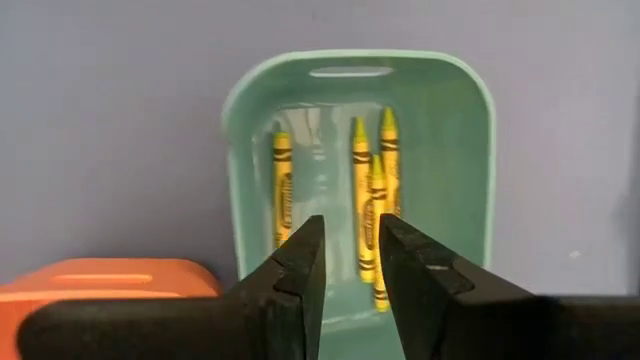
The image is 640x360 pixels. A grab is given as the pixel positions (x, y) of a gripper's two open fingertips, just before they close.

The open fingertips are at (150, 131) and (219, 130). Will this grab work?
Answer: No

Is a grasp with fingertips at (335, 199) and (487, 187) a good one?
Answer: Yes

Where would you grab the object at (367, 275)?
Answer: [[362, 108], [367, 35]]

